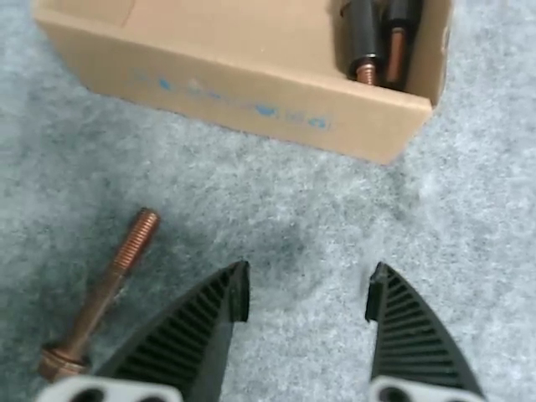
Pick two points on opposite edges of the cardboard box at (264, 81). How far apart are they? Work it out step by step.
Actual size ~ 15.8 cm
Edges: (82, 81), (445, 81)
Size in the image = 445 - 82 = 363 px
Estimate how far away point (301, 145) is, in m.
0.182
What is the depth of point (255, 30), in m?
0.200
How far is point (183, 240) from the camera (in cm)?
16.7
